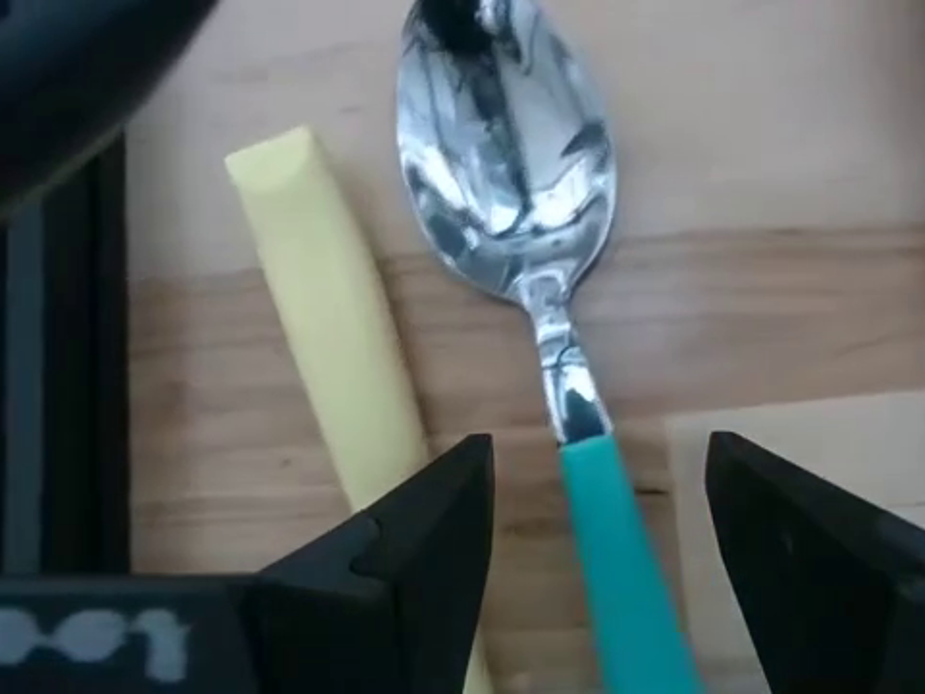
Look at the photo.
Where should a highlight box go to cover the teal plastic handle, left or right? right
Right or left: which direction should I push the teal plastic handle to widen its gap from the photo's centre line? right
